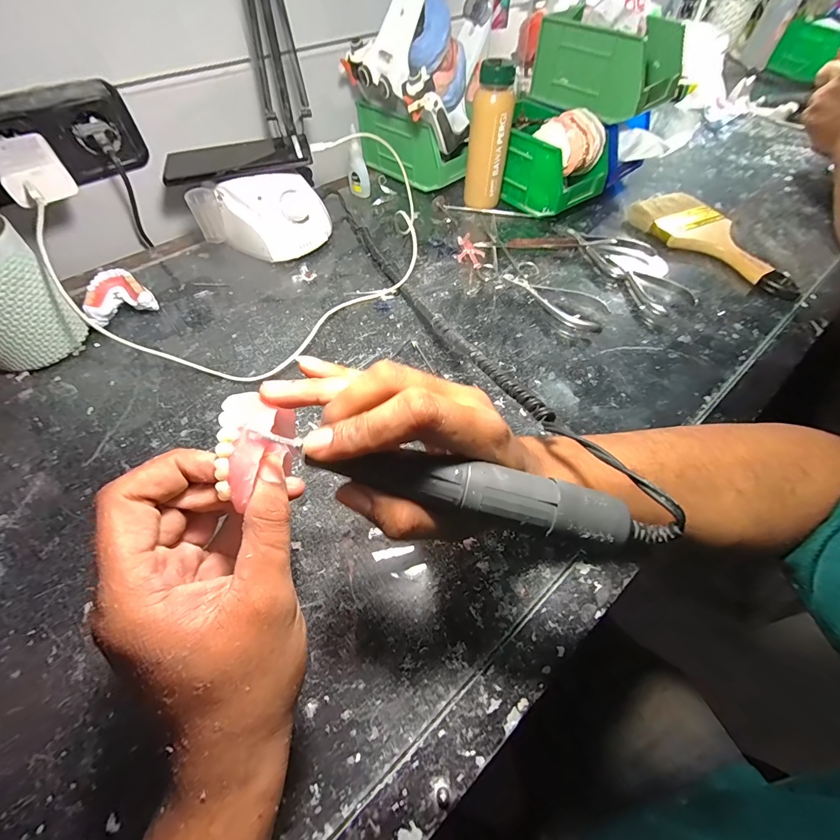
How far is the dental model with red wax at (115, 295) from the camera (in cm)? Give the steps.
Opposite edges: (82, 310), (149, 290)
Actual size ≈ 7.4 cm
Size in pixels = √((149 − 82)² + (310 − 290)²) = 70 px
Focal length ≈ 380 px
Distance from the camera = focal length × actual size ÷ size in pixels = 380 × 7.4 ÷ 70 = 40.2 cm
